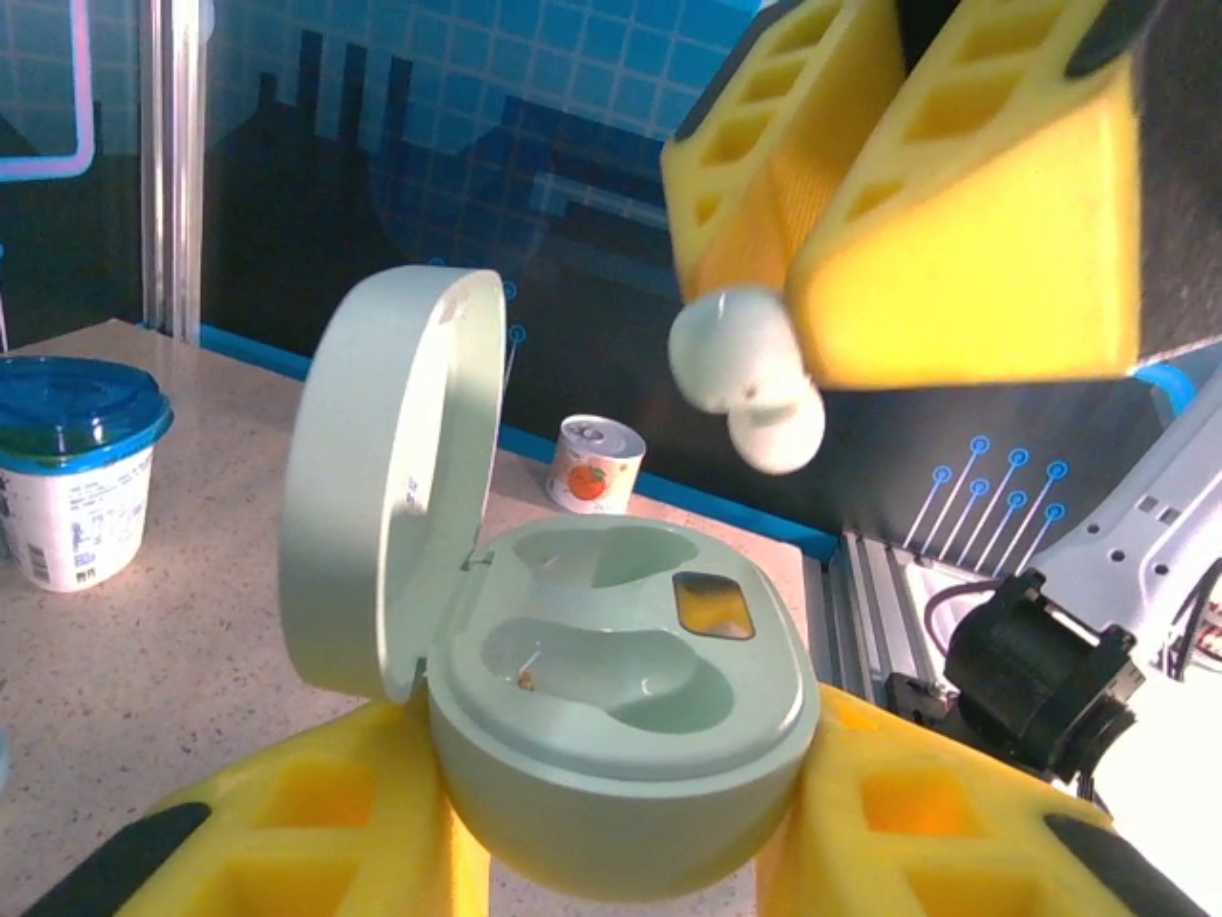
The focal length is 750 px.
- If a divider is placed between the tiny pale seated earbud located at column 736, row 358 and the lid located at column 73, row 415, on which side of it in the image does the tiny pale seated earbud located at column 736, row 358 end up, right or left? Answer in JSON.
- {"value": "right"}
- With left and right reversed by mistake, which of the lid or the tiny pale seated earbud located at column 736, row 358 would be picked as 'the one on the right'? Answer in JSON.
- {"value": "the lid"}
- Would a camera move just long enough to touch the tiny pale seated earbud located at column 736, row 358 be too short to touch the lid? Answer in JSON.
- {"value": "yes"}
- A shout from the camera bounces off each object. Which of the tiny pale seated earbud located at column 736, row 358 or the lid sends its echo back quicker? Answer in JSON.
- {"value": "the tiny pale seated earbud"}
